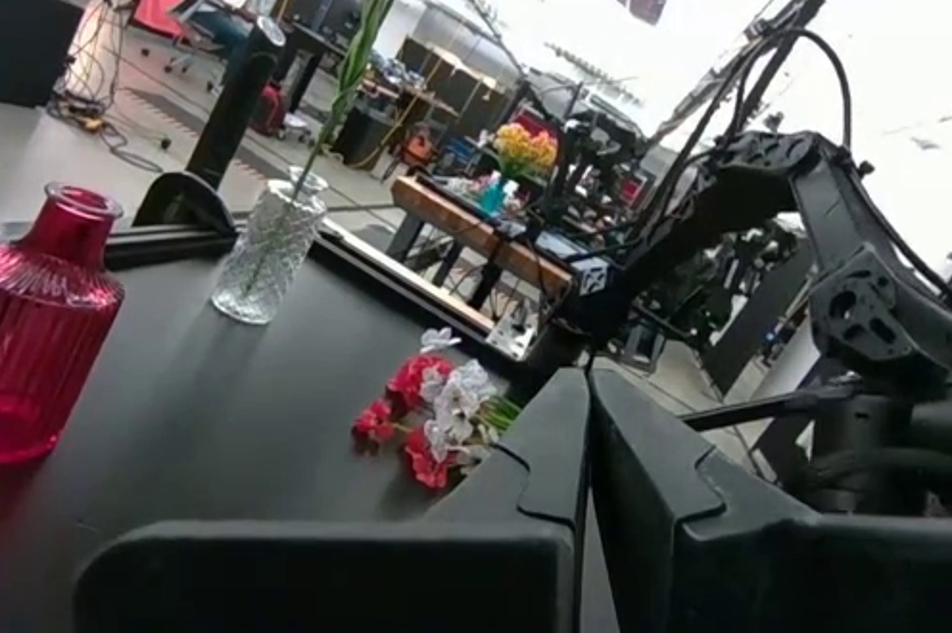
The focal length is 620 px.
How far should I advance the hand so its fingertips are level with the red vase in inches?

6.1 inches more.

Q: lateral offset of the red vase from the end effector's fingertips. Answer in inches.

9.0 inches to the left or so.

